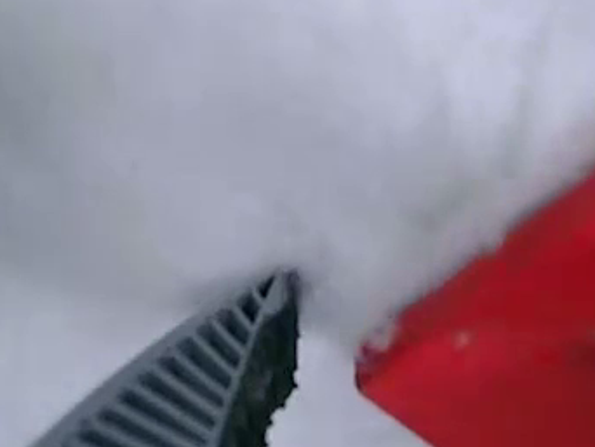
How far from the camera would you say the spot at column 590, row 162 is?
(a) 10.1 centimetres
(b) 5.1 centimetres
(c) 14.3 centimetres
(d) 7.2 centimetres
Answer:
a
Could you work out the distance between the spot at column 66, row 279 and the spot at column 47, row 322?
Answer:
0.9 centimetres.
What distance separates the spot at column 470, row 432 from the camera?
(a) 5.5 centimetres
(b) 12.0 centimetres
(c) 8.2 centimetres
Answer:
b
